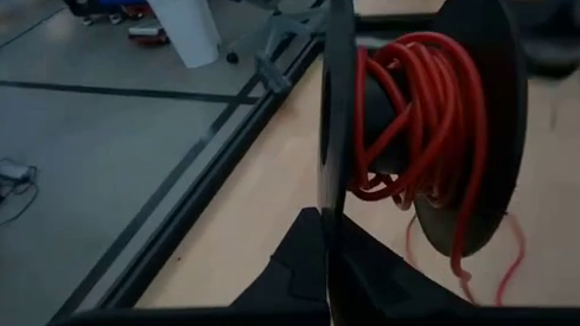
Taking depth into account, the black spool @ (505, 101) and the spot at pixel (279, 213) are 301 millimeters apart.
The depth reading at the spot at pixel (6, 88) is 3185 millimeters.
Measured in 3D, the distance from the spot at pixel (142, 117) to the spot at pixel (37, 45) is 2441 millimeters.
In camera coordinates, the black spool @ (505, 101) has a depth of 83 millimeters.
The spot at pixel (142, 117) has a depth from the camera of 2205 millimeters.
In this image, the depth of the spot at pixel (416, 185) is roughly 98 millimeters.
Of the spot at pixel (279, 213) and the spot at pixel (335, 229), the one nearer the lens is the spot at pixel (335, 229).
